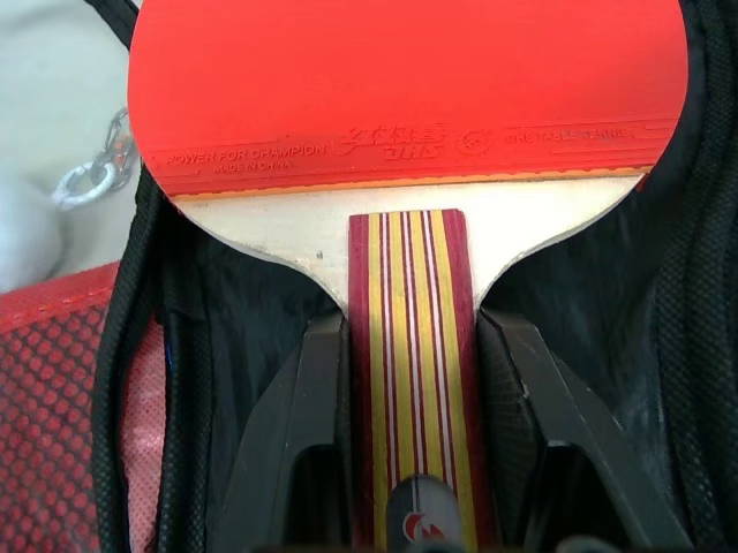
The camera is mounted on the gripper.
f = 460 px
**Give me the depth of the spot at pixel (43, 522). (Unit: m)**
About 0.098 m.

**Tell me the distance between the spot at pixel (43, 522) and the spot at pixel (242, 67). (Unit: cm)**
I get 11.3 cm.

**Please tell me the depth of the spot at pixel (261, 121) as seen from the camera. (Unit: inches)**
Close to 4.2 in.

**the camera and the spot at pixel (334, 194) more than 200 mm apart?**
no

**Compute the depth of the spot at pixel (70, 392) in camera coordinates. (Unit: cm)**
Around 10.8 cm.

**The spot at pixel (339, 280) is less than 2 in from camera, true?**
no

